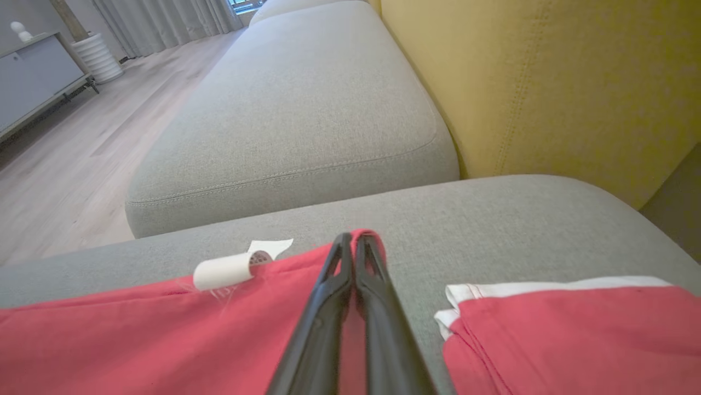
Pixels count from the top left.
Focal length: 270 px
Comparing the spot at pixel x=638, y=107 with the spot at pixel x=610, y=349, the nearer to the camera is the spot at pixel x=610, y=349.
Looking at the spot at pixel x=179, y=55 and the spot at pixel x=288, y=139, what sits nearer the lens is the spot at pixel x=288, y=139.
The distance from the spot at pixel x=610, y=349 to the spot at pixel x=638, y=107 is 31.1 cm.
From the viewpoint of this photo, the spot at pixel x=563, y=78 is 26.3 cm away.
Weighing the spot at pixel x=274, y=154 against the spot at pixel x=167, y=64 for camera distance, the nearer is the spot at pixel x=274, y=154.
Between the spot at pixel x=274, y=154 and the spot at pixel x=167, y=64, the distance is 285.0 cm.
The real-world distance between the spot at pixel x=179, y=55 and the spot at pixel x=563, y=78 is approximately 324.1 cm.
